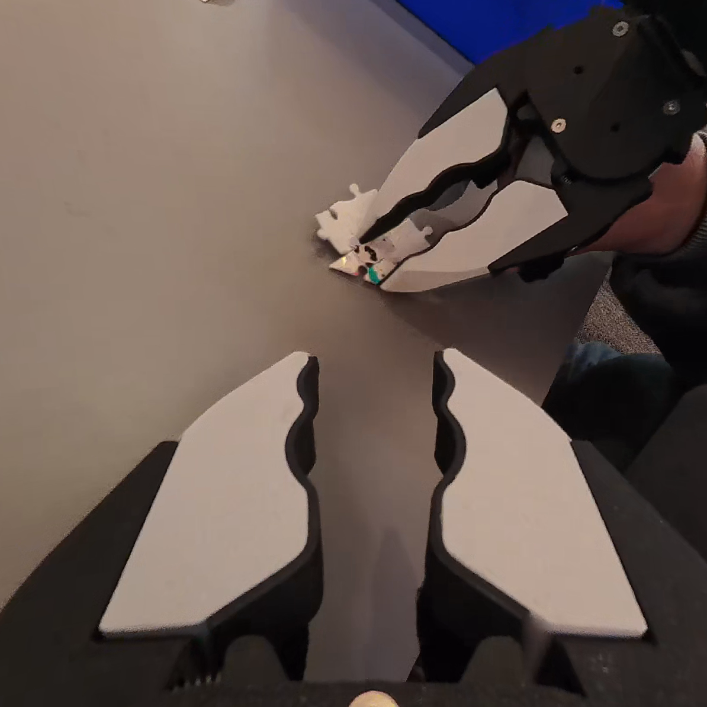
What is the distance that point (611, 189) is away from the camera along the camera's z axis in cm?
20.3

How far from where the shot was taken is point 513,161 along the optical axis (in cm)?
24.5

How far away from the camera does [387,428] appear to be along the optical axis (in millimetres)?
212

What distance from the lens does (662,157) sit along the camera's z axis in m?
0.197

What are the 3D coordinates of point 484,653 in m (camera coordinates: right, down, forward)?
(0.016, 0.037, 0.054)

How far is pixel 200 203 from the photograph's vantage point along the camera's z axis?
24.3cm

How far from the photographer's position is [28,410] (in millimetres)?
170

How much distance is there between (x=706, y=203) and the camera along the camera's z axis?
9.43 inches

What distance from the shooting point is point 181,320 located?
207 millimetres

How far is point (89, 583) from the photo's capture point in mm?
66
